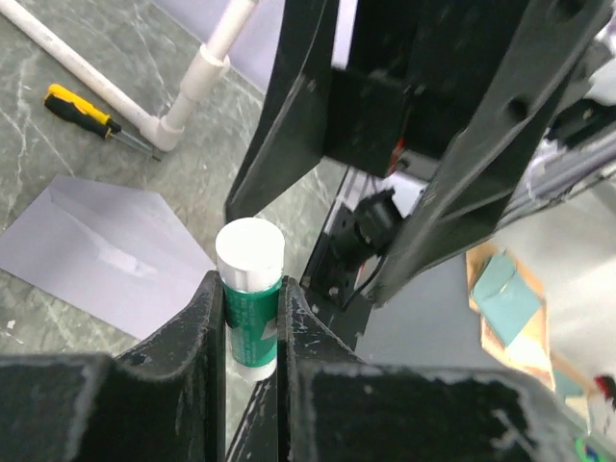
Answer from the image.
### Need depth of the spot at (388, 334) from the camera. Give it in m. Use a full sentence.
The distance between the lens and the spot at (388, 334) is 0.668 metres.

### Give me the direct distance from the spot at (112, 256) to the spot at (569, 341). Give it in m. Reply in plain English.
Straight-line distance, the spot at (112, 256) to the spot at (569, 341): 1.388 metres.

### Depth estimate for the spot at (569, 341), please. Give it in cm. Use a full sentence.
In camera coordinates, the spot at (569, 341) has a depth of 133.7 centimetres.

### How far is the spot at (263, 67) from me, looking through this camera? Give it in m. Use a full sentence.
The spot at (263, 67) sits 0.833 metres from the camera.

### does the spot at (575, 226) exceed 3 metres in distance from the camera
No

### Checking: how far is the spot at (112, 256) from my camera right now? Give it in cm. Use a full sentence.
In camera coordinates, the spot at (112, 256) has a depth of 45.7 centimetres.

